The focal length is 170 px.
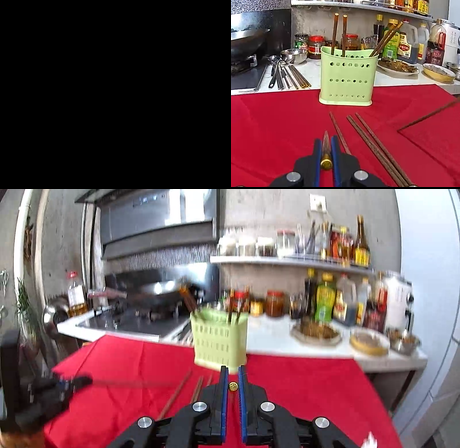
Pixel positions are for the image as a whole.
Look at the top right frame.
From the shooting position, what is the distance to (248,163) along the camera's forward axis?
234mm

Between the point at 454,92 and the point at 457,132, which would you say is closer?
the point at 457,132

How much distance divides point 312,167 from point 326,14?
876 millimetres

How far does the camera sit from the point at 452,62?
0.93 meters

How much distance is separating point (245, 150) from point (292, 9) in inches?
29.13

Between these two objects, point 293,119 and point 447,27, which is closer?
point 293,119

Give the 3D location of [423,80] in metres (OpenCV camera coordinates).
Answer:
(0.350, -0.059, 0.707)

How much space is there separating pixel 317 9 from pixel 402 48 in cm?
53.0

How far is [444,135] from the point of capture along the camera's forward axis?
1.167 ft

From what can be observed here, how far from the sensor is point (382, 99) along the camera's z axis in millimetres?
497

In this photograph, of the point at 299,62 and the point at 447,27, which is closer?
the point at 299,62

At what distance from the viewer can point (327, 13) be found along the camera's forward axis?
2.720 feet

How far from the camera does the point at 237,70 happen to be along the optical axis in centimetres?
57.3

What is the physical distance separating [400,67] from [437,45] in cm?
33.4

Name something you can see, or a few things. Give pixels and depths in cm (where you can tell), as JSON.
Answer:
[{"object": "dark wooden chopstick", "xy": [325, 161]}, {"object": "green perforated utensil holder", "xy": [347, 79], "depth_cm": 41.7}]

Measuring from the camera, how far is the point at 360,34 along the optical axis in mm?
932

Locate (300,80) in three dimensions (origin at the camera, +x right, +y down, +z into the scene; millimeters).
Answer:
(-154, -46, 577)

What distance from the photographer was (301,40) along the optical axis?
2.607ft
